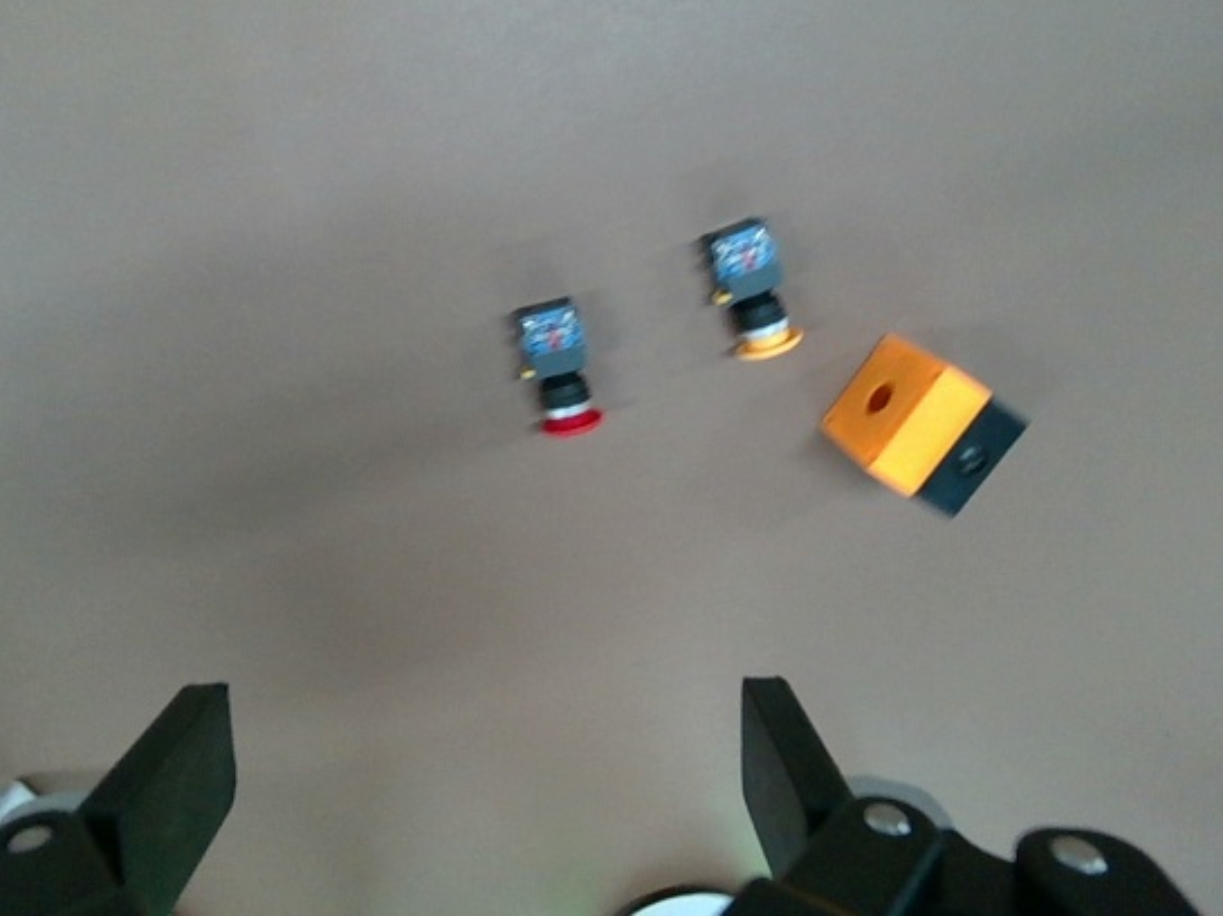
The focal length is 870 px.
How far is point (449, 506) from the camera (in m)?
0.556
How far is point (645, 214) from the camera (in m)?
0.509
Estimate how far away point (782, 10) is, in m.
0.481
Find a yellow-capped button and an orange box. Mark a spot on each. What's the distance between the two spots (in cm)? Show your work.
Yellow-capped button: at (750, 288), depth ≈ 50.0 cm
Orange box: at (916, 416), depth ≈ 48.1 cm
Offset in the image plane ≈ 11.5 cm
Depth offset = 50.0 - 48.1 = 1.9 cm
Total distance = √(offset in the image plane² + depth offset²) = √(11.5² + 1.9²) = 11.7 cm
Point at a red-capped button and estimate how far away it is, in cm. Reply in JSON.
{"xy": [557, 369], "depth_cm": 50.3}
